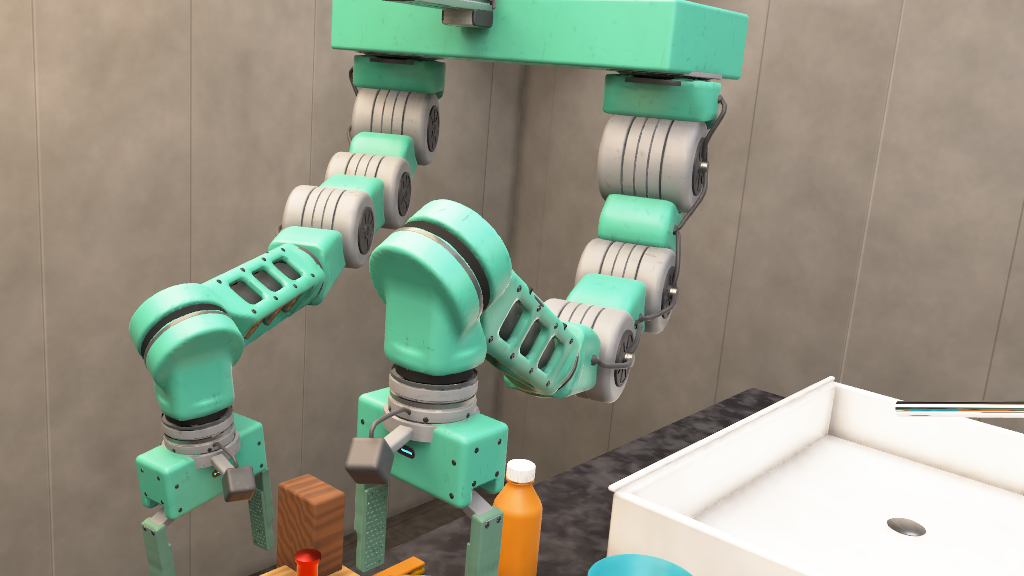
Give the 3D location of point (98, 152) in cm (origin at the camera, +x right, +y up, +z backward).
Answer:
(-93.0, 30.5, -207.0)

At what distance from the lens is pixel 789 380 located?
8.626ft

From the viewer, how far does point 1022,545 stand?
1.316m

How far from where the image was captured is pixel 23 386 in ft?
6.727

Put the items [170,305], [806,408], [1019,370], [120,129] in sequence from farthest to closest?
[1019,370]
[120,129]
[806,408]
[170,305]

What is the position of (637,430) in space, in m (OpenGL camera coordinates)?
(0.408, -0.463, -2.992)

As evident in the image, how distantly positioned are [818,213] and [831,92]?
0.324 m

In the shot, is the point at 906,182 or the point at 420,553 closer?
the point at 420,553

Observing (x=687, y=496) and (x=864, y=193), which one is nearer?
(x=687, y=496)

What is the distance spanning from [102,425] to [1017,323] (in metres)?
2.221

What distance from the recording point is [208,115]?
7.408 feet

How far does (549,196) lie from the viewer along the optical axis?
311.0 centimetres

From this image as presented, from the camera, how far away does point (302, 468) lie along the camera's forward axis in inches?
107.34

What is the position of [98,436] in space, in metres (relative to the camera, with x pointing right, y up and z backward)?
(-0.993, -0.357, -2.212)

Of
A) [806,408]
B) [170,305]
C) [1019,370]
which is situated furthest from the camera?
[1019,370]

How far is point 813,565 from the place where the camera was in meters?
1.211

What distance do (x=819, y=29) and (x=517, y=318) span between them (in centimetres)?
203.2

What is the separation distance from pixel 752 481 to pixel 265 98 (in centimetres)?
157.9

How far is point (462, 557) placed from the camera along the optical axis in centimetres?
119.0

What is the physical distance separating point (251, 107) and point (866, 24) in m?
1.592

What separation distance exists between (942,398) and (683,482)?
1.392 meters

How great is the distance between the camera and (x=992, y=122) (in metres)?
2.212

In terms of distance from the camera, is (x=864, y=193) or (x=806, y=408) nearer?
(x=806, y=408)
